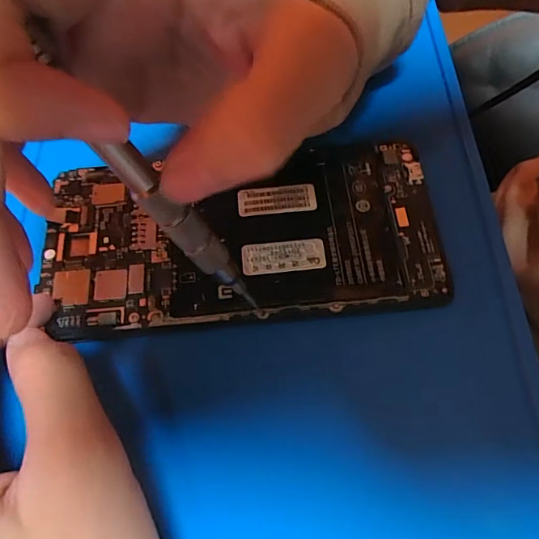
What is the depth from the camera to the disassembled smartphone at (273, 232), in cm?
17.6
